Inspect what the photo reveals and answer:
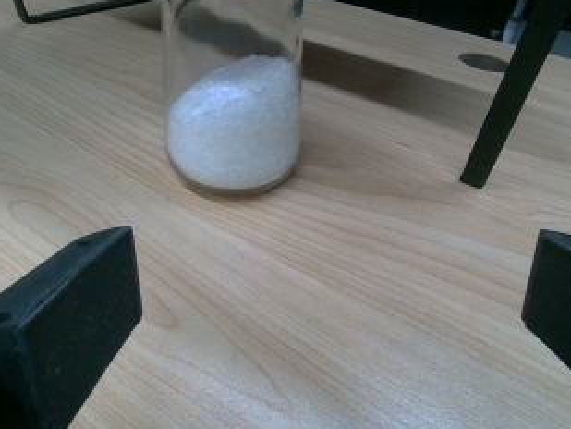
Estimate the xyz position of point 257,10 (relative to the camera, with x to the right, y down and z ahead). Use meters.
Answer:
(-0.009, -0.068, 0.133)

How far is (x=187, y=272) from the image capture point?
13.7 cm

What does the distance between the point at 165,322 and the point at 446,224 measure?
0.379 feet

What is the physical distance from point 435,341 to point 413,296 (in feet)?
0.06

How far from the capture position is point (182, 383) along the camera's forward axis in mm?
109

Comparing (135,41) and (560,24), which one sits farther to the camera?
(135,41)

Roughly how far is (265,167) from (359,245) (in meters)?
0.05

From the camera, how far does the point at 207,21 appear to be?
13.4 cm

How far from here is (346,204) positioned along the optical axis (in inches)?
6.70

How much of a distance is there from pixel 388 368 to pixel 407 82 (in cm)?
21.5

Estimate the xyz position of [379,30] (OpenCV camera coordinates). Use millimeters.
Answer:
(85, -165, 356)

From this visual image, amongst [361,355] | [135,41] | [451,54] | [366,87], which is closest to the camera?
[361,355]

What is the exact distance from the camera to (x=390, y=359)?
0.388ft

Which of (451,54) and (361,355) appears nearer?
(361,355)

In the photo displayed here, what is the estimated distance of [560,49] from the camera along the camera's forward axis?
3.318 feet

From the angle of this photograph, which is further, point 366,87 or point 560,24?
point 366,87

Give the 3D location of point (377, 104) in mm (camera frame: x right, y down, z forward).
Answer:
(57, -67, 243)

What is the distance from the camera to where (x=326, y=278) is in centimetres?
14.0

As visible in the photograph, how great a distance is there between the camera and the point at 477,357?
121mm

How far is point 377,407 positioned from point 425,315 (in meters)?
0.04

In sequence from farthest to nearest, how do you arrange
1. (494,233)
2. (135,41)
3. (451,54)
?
(451,54)
(135,41)
(494,233)

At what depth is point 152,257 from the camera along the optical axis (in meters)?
0.14

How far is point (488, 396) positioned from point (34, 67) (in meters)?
0.29
